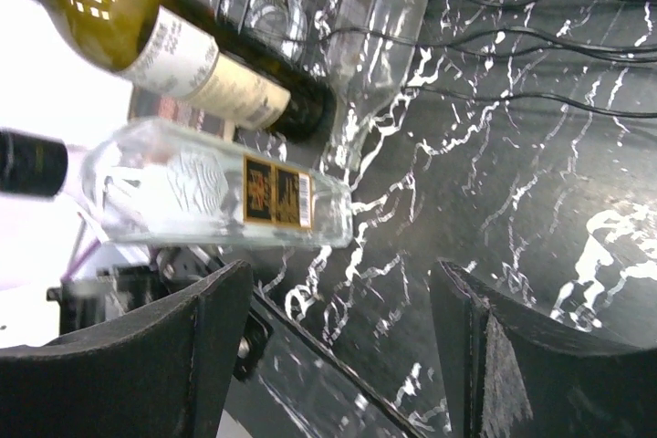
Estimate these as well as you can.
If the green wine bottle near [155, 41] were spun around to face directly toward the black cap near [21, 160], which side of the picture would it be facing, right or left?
left
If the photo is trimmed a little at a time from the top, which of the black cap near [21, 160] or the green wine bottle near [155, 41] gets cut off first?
the green wine bottle
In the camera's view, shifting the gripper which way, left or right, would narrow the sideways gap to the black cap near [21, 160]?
left
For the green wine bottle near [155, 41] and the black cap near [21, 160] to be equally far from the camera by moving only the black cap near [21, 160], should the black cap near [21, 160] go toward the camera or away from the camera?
away from the camera
